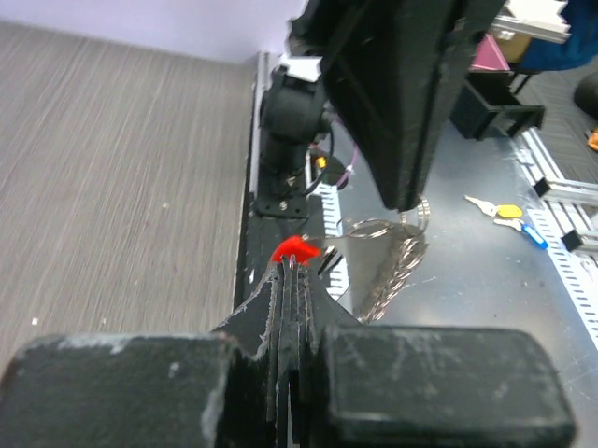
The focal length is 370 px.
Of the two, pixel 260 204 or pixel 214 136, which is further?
pixel 214 136

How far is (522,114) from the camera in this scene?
2.215ft

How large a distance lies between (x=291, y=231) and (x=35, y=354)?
44.8 centimetres

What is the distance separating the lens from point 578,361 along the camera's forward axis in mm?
456

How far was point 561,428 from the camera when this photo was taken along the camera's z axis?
0.030 meters

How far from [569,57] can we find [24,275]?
1.580 metres

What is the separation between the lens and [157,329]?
0.373 meters

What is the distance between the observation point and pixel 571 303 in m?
0.510

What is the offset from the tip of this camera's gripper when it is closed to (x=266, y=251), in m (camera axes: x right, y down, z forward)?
(-0.038, 0.013, 0.306)

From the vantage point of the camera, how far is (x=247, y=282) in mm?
426

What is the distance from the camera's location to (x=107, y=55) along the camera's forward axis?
24.39 inches

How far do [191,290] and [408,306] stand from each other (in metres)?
0.260

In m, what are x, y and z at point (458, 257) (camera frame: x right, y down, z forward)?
(0.223, 0.044, 0.515)

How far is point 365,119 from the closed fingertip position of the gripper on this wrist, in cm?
8.9

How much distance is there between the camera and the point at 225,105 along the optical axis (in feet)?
1.996

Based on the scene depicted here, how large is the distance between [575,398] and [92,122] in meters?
0.718

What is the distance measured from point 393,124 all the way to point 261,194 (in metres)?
0.343

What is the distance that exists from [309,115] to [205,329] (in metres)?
0.264

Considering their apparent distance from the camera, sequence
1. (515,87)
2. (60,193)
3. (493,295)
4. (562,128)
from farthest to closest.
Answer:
(562,128)
(515,87)
(493,295)
(60,193)

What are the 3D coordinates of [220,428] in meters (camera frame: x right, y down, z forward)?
(-0.007, 0.017, 0.030)

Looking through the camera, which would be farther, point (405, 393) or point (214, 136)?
point (214, 136)

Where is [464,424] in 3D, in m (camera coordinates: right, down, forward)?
(0.013, 0.016, 0.030)

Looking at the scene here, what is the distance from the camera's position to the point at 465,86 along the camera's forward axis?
66.1 cm

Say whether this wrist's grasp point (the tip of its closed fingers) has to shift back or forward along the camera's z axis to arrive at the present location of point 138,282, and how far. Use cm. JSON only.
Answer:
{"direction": "forward", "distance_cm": 24.8}

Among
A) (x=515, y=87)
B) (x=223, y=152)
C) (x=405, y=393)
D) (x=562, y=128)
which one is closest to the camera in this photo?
(x=405, y=393)

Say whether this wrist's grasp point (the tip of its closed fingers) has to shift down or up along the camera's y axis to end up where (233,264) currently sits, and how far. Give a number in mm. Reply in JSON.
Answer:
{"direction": "down", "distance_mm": 28}

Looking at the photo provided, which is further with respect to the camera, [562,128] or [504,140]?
[562,128]
